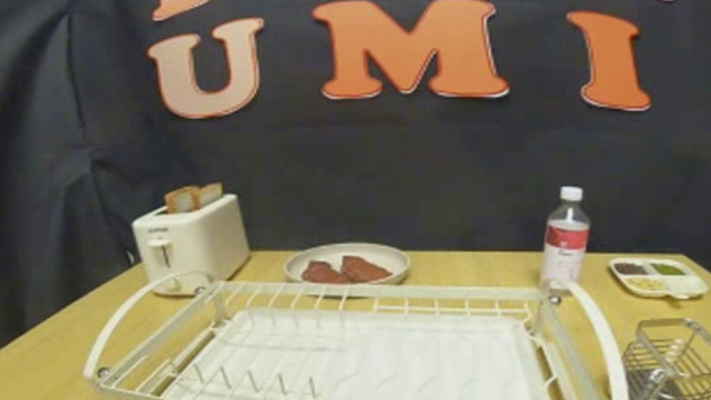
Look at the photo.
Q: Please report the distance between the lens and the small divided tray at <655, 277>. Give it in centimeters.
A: About 61.1 centimeters from the camera.
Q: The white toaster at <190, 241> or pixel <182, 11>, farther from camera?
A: Pixel <182, 11> is deeper.
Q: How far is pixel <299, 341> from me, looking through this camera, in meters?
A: About 0.471 meters from the camera.
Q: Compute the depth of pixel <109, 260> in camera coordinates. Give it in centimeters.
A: About 100.3 centimeters from the camera.
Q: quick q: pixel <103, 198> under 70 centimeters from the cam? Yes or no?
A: No
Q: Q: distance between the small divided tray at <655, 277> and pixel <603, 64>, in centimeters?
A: That's roughly 47.6 centimeters.
